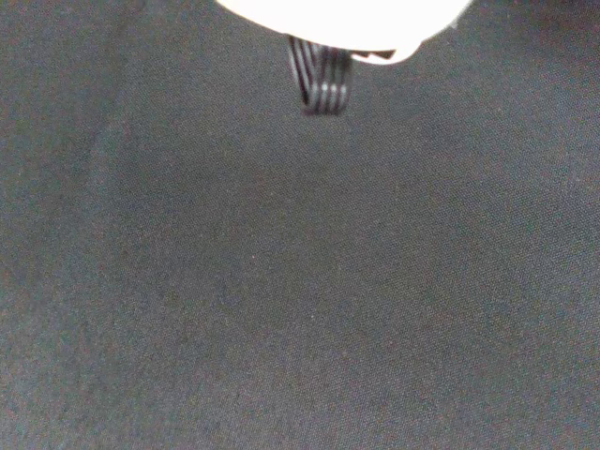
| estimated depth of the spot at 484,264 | 204mm |
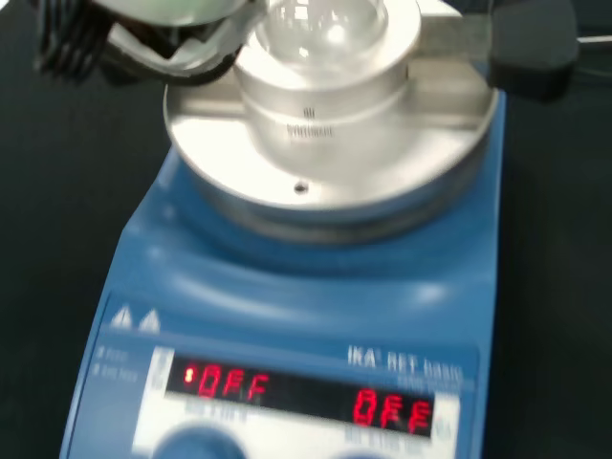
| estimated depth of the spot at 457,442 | 204mm |
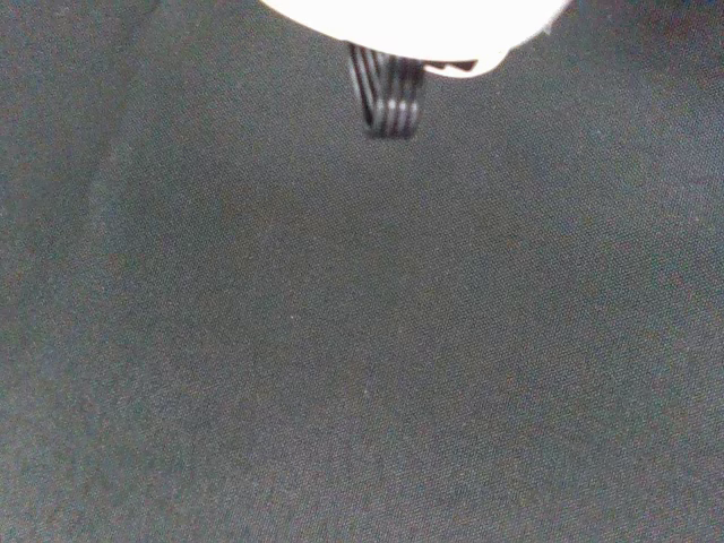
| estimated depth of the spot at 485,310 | 200mm |
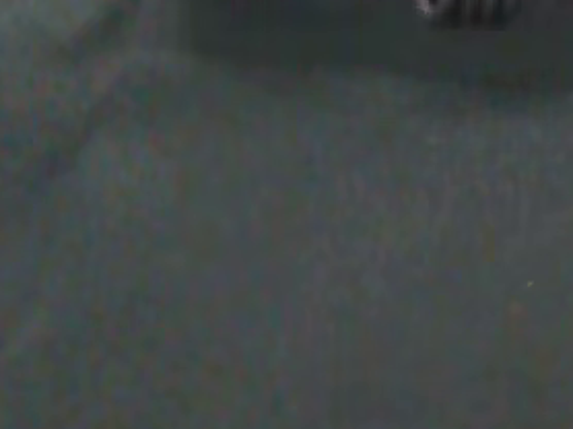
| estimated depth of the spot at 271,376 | 279mm |
